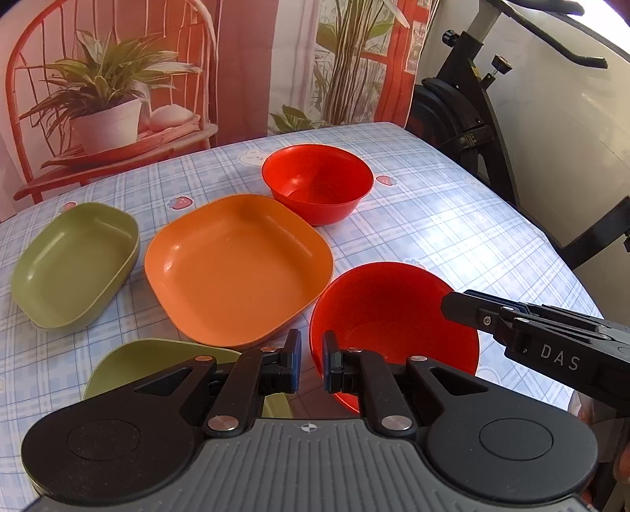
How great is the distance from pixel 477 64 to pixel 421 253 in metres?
0.760

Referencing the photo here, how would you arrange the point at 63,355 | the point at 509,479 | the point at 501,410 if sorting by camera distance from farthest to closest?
the point at 63,355 > the point at 501,410 > the point at 509,479

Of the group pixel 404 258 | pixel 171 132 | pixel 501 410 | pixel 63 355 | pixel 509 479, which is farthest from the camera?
pixel 171 132

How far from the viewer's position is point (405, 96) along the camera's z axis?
0.617 meters

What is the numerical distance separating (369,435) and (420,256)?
0.253 metres

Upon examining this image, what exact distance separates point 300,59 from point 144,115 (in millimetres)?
305

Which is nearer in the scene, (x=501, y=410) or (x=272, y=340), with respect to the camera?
(x=501, y=410)

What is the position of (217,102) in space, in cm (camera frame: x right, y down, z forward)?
(-17.0, -29.9, 46.4)

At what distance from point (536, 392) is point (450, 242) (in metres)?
0.189

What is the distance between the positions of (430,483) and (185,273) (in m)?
0.234

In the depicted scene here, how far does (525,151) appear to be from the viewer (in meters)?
0.698

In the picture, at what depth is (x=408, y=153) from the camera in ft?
1.412

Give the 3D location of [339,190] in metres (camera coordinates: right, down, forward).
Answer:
(0.033, -0.083, 0.317)

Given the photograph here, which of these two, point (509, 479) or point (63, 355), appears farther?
point (63, 355)

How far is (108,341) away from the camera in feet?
0.617

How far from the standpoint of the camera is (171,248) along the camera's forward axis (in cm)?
23.6

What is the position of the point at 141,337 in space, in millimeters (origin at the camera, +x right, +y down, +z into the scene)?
(-129, 55, 196)

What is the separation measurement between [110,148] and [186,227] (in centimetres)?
33.3

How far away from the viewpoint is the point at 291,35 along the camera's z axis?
415mm

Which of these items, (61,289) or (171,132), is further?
(171,132)

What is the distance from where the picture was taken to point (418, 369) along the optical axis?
0.083m

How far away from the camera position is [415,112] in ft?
2.399

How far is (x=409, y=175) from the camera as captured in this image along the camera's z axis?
1.260 ft
